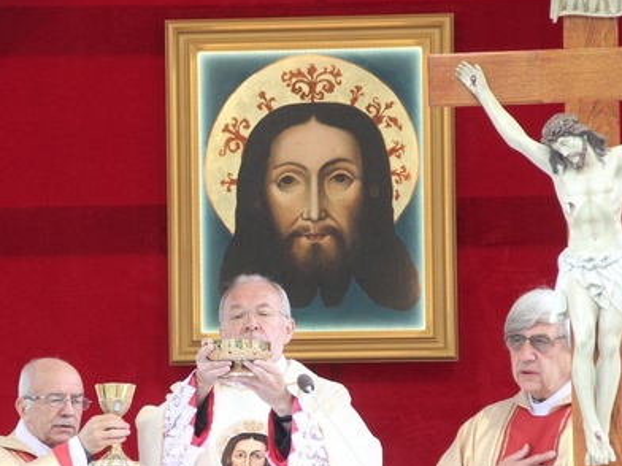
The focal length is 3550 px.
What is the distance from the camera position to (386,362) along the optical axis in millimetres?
13615

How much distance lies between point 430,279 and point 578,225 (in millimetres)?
5644

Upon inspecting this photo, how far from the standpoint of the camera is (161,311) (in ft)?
45.2

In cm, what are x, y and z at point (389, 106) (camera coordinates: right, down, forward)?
(30, -49, 1371)

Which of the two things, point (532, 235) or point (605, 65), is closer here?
point (605, 65)

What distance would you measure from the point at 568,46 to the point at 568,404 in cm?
334

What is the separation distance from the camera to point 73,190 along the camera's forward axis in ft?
45.5

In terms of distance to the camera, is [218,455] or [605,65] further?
[218,455]

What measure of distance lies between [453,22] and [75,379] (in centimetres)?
273

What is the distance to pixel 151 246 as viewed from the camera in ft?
45.4

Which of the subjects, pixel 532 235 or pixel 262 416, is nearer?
pixel 262 416

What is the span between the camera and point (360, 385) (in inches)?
537

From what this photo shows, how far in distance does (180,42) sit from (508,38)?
1.27 meters

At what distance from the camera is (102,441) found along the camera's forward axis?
1005cm

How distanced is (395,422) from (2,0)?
229 cm

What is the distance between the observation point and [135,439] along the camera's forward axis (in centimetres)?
1372

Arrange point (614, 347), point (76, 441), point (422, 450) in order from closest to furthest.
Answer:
1. point (614, 347)
2. point (76, 441)
3. point (422, 450)

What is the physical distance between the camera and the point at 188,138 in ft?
45.0

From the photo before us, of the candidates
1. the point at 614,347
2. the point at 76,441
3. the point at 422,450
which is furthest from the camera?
the point at 422,450

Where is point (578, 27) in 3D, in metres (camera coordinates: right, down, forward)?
(0.62, -0.48, 8.27)

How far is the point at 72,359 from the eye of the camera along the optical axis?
13725mm

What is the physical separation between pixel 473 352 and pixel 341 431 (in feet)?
10.1

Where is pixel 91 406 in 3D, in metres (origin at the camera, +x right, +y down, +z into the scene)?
(-0.85, 0.68, 13.78)
